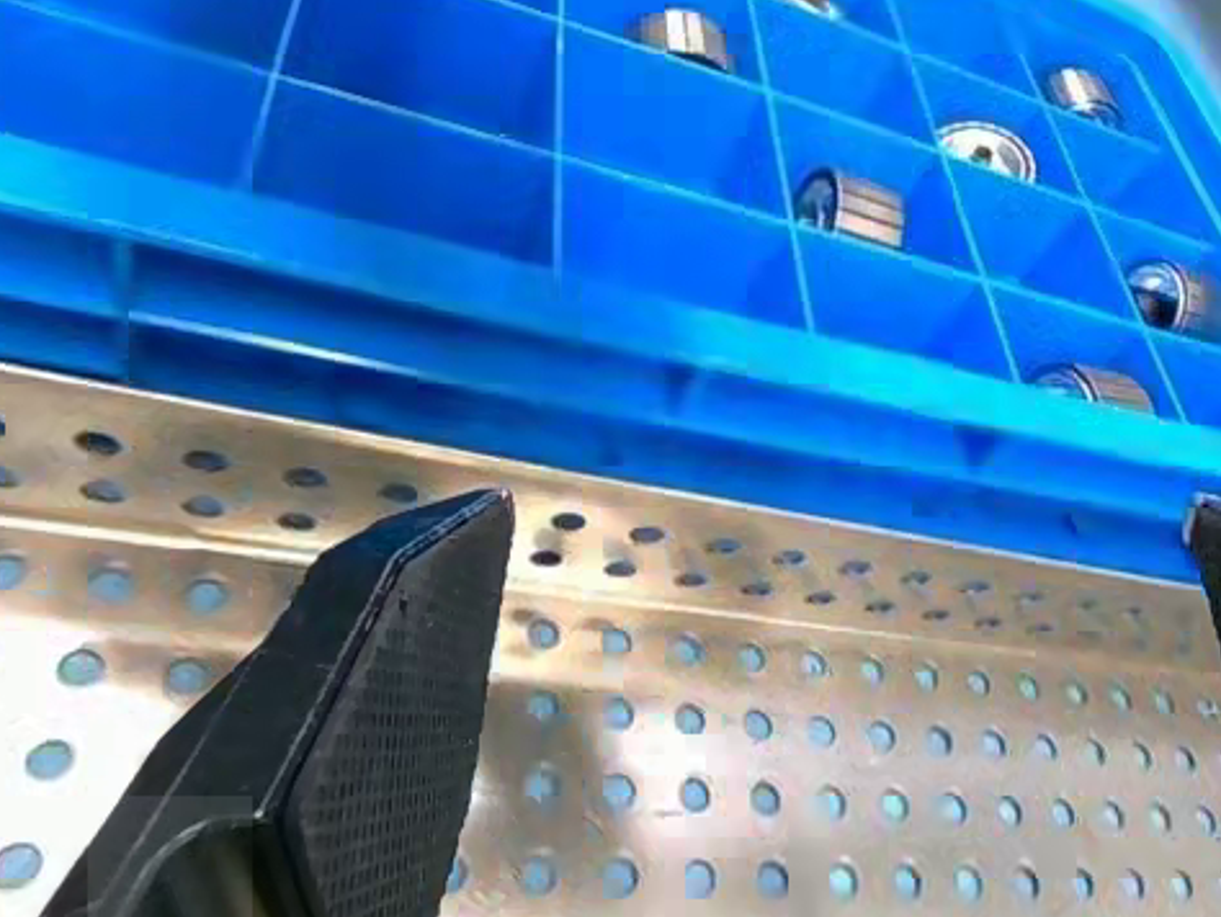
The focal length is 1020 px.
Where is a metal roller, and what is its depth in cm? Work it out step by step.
Pixel: (676, 32)
Endpoints: (642, 19), (727, 48)
Size in the image = sqrt((727 - 642)^2 + (48 - 19)^2) = 90 px
Real size ≈ 2.4 cm
Depth = focal length * real size / size in the image = 1020 * 2.4 / 90 = 27.2 cm
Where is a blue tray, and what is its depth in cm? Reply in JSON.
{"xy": [361, 168], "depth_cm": 20.3}
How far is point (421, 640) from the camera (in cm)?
7.7
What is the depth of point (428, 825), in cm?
7.7
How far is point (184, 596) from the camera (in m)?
0.165
